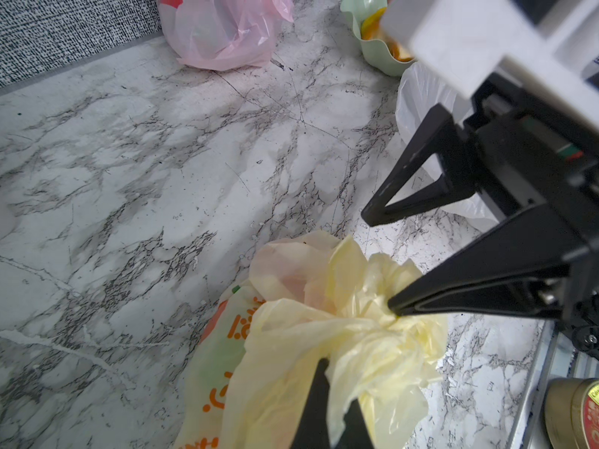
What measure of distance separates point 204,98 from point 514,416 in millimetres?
537

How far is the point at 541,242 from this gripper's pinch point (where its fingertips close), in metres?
0.085

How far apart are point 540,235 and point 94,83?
49.5 centimetres

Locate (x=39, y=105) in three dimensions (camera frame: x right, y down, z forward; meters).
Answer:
(-0.313, -0.136, 0.347)

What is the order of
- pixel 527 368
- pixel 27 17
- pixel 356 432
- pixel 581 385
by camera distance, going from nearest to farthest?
1. pixel 356 432
2. pixel 581 385
3. pixel 527 368
4. pixel 27 17

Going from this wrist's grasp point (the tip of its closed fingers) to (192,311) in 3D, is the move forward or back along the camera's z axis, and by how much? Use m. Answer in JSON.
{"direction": "forward", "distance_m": 0.173}

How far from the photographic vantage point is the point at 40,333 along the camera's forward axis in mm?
250

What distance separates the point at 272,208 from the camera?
12.60 inches

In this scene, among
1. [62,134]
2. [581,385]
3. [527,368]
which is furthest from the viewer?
[62,134]

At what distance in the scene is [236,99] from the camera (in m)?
0.386

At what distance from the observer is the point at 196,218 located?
307mm

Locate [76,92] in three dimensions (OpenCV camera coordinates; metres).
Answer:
(-0.286, -0.161, 0.364)

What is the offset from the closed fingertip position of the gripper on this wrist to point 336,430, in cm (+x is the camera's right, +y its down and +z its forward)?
(-0.1, -0.4, -3.3)

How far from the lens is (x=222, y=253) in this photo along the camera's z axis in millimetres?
293

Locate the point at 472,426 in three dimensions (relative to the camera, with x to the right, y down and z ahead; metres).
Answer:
(0.180, 0.197, 0.240)

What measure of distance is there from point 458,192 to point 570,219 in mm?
88

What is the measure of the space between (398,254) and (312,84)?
0.294 m

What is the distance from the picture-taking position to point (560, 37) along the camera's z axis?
0.055 m

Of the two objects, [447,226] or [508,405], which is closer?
[508,405]

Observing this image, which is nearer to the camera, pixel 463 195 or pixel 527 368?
pixel 463 195

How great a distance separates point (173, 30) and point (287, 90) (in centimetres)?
16.1

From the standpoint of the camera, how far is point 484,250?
88 mm

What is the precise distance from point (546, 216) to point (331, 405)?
89 millimetres

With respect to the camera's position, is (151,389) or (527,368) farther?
(527,368)

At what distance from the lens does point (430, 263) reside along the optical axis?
1.018 ft

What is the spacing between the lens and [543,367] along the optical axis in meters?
0.269

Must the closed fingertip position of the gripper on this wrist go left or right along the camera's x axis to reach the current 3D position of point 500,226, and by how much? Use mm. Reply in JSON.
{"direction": "right", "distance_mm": 65}
